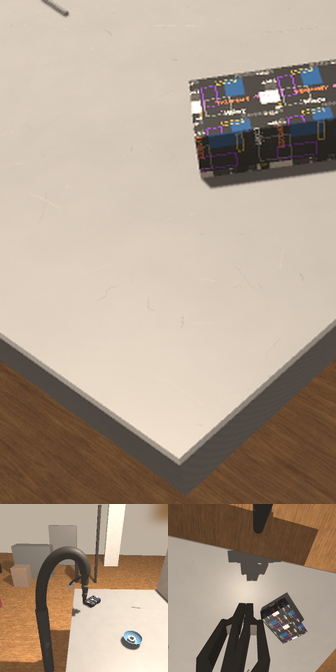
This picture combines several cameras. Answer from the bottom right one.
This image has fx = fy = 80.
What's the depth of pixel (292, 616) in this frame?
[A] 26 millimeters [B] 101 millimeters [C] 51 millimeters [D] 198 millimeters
[D]

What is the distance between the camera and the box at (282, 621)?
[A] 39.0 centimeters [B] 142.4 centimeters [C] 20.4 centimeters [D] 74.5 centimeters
[C]

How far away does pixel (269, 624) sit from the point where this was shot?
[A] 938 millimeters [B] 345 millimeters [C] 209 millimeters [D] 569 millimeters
[C]

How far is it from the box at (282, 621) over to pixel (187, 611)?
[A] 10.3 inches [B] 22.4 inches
[A]

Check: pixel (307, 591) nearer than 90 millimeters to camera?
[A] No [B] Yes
[A]

